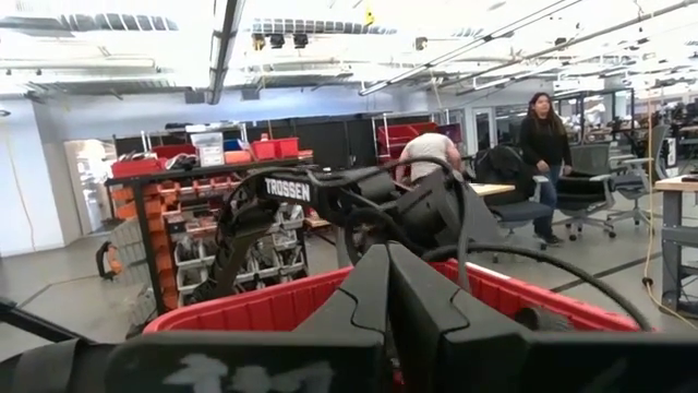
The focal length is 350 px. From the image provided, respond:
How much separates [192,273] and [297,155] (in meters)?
1.092

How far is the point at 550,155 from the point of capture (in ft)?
12.008

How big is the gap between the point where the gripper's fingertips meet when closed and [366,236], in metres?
0.248

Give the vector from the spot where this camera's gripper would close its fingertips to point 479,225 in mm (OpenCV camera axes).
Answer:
(106, 5, 208)

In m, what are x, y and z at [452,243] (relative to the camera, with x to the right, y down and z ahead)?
(0.089, 0.039, 0.307)

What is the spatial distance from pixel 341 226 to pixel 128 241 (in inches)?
115.76

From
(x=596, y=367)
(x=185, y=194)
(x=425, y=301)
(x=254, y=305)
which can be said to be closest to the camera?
(x=596, y=367)

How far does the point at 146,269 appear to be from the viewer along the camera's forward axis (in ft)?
8.802

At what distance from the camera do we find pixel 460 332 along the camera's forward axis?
2.23 inches

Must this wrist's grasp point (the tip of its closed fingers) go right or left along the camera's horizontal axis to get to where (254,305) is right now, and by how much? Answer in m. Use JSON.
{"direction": "left", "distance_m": 0.140}

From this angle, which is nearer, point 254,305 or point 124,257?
point 254,305

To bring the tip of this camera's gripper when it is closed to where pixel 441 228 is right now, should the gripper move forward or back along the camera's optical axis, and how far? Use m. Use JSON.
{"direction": "forward", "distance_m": 0.204}

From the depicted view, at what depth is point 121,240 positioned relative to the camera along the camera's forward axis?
108.69 inches

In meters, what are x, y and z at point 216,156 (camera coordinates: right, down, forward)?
(-0.907, -0.287, 2.383)

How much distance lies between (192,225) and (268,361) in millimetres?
2621

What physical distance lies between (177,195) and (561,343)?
8.865ft

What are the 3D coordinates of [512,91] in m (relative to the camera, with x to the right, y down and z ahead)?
(2.649, -1.766, 5.739)

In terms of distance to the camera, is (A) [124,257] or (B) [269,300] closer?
(B) [269,300]

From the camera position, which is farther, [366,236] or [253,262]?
[253,262]

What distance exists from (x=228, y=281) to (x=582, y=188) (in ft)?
13.515

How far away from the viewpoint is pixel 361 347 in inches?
1.35

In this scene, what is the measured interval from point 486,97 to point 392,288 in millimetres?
6274

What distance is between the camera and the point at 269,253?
2507 millimetres

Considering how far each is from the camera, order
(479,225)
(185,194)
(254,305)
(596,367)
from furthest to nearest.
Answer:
(185,194) > (254,305) > (479,225) > (596,367)

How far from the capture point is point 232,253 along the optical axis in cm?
56.0

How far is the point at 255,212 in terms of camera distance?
1.711ft

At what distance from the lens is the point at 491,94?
5.723 meters
